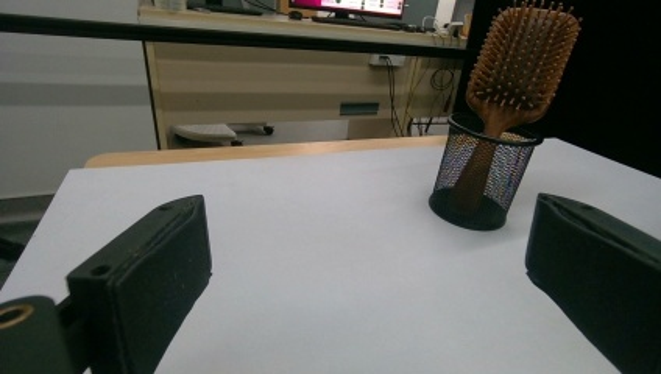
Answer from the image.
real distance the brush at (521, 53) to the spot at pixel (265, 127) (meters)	2.105
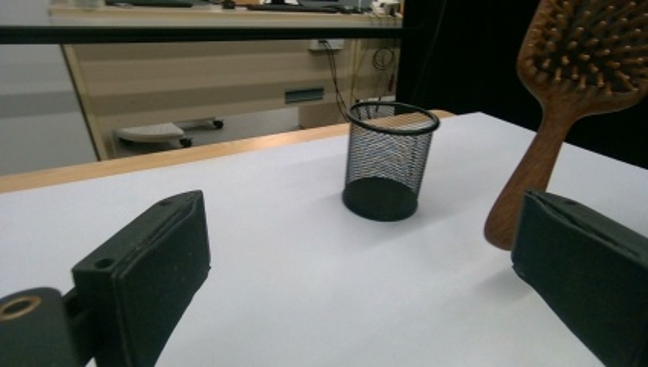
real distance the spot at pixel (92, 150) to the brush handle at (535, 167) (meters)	1.460
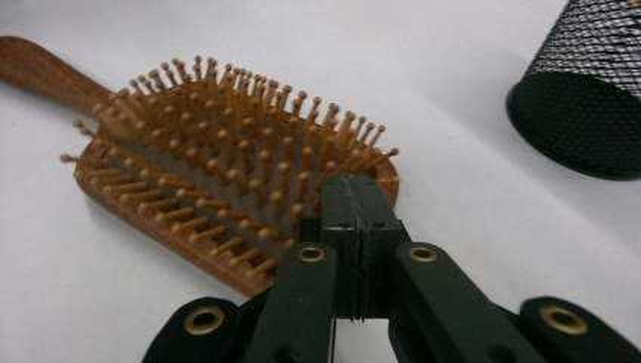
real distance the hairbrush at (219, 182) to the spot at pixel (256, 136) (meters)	0.026
